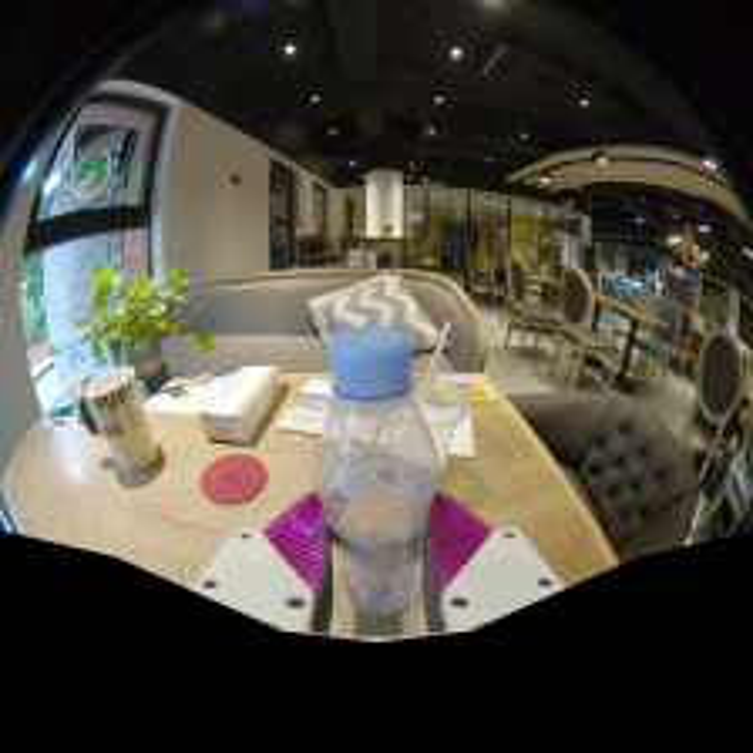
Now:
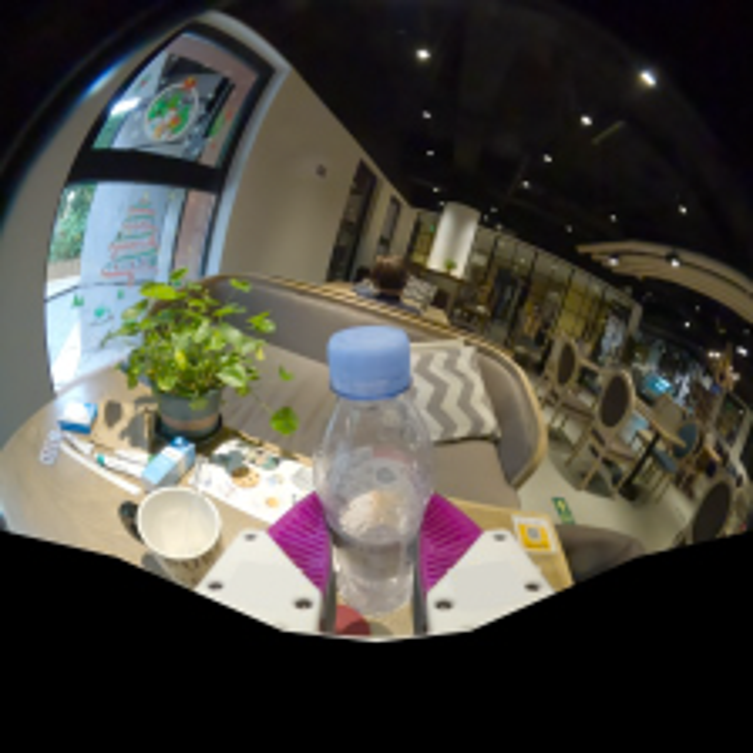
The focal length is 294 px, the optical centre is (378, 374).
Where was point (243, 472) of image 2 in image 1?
[182, 392]
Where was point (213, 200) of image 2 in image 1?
[145, 232]
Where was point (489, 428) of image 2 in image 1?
[431, 339]
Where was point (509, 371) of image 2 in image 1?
[440, 287]
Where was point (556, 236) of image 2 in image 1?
[483, 173]
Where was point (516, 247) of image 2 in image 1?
[448, 195]
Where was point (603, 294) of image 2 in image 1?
[546, 214]
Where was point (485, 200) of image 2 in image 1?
[402, 159]
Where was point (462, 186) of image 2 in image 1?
[377, 153]
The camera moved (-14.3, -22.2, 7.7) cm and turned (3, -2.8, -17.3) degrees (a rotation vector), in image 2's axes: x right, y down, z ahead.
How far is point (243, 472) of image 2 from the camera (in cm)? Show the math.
Same point in image 1: (182, 392)
Lens distortion: too large to triangulate
Depth ≈ 44.4 cm
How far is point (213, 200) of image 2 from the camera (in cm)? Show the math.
Same point in image 1: (145, 232)
Lens distortion: too large to triangulate
Depth ≈ 134.8 cm
